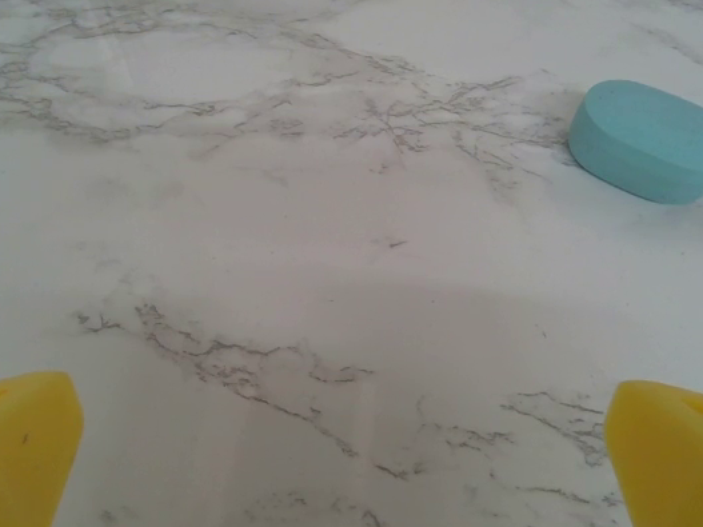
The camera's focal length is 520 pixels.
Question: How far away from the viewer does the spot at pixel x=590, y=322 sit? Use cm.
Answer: around 17.8 cm

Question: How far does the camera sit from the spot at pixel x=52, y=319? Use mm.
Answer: around 167 mm

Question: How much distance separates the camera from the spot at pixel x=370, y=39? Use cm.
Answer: around 25.9 cm

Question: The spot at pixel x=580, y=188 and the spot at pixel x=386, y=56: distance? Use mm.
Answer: around 112 mm

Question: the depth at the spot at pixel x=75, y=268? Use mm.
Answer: around 178 mm

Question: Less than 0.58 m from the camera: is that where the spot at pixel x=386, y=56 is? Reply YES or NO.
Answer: YES

